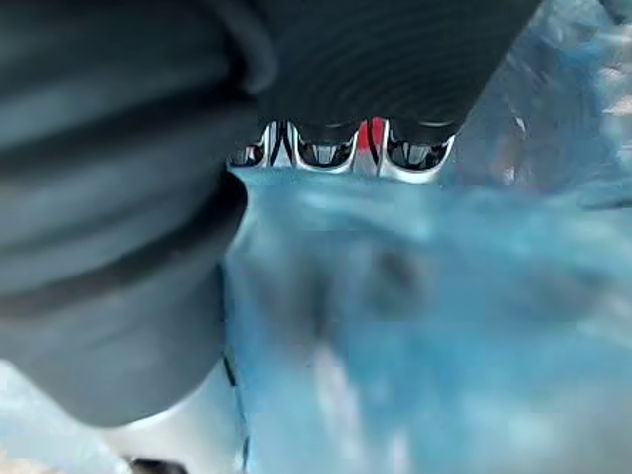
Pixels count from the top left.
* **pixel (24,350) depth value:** 5.9 cm
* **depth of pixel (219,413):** 8.7 cm
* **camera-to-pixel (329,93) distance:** 7.8 cm
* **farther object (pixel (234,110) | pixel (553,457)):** Pixel (553,457)
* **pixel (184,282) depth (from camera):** 6.3 cm
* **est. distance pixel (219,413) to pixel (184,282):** 3.9 cm
